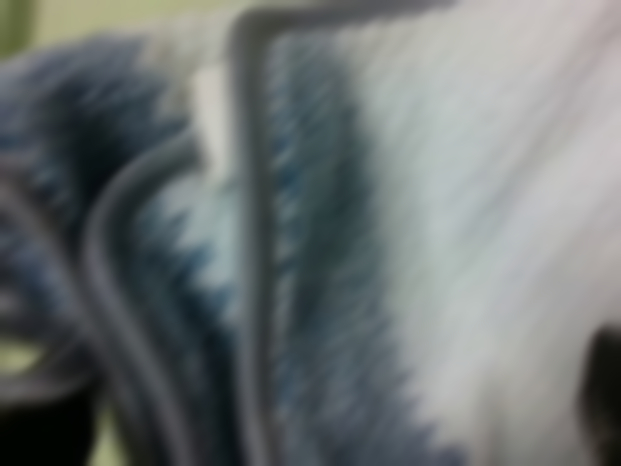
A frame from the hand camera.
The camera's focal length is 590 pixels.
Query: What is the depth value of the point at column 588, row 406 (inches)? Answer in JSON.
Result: {"answer_in": 3.7}
